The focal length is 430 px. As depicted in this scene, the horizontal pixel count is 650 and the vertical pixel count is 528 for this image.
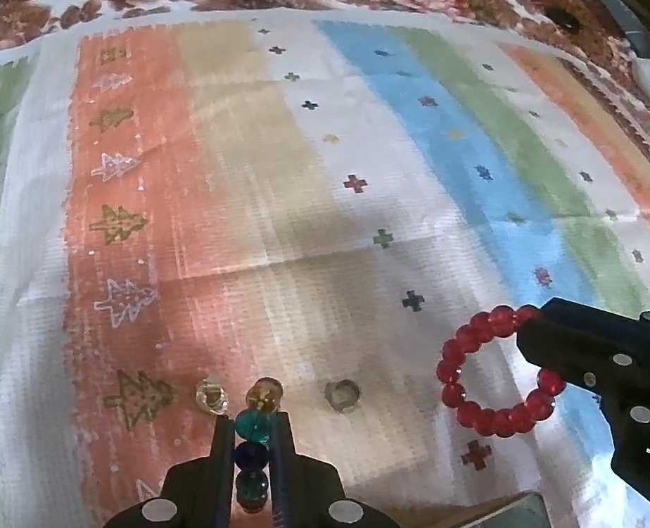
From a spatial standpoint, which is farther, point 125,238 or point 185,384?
point 125,238

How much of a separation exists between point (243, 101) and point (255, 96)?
0.015m

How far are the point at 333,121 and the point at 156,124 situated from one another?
166 mm

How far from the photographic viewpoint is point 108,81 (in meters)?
0.394

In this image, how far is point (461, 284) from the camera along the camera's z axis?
12.56 inches

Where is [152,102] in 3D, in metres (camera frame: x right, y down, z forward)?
(-0.161, -0.164, 0.381)

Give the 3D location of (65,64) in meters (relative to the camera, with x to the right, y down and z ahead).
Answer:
(-0.292, -0.253, 0.410)

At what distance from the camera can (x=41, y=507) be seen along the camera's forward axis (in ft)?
0.555

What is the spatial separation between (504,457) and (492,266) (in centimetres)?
15.1

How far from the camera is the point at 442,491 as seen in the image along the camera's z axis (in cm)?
22.8

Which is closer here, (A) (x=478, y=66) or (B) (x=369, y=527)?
(B) (x=369, y=527)

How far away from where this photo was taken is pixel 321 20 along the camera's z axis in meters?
0.560

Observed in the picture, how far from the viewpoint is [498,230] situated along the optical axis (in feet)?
1.191

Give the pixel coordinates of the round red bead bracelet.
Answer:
(496, 371)

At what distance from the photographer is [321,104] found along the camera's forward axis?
1.379 ft

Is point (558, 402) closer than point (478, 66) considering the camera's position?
Yes

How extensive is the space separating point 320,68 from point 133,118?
22.0 cm

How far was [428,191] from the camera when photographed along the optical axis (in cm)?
37.1
